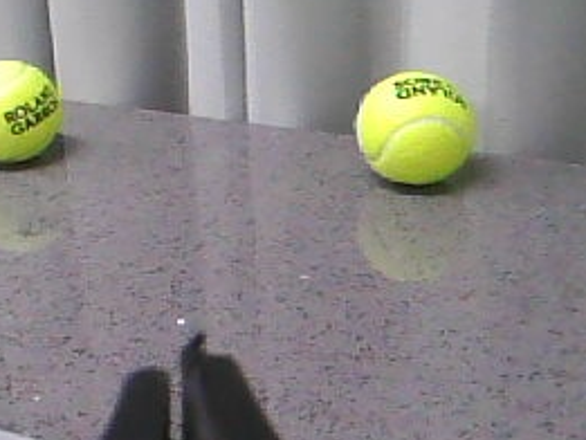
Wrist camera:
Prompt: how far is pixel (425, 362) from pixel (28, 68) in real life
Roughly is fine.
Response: Approximately 35cm

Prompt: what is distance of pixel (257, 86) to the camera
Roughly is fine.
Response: Approximately 77cm

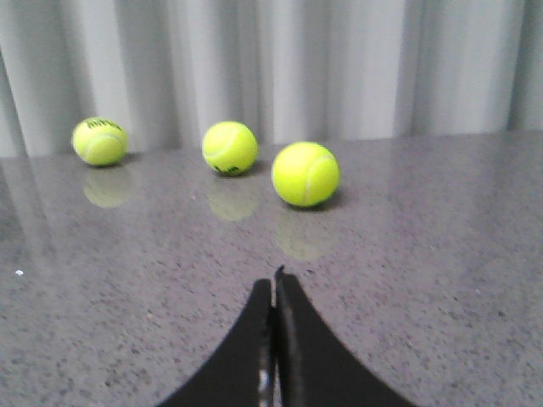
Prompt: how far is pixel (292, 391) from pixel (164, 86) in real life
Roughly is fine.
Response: Approximately 63cm

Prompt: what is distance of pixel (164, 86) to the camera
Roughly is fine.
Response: Approximately 65cm

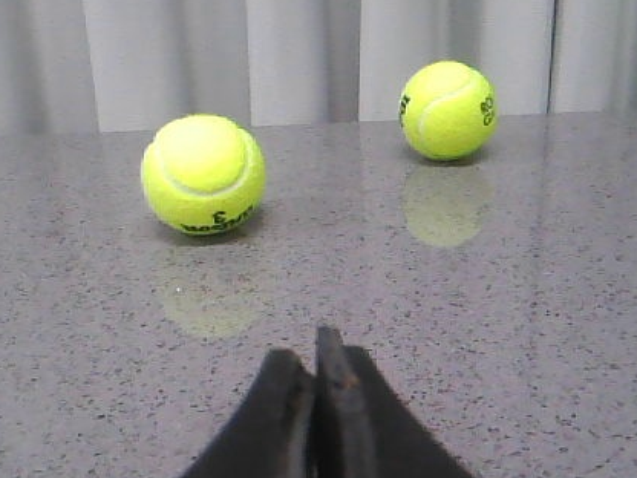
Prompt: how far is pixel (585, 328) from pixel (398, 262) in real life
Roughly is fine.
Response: Approximately 10cm

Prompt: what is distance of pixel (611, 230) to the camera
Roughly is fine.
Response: Approximately 40cm

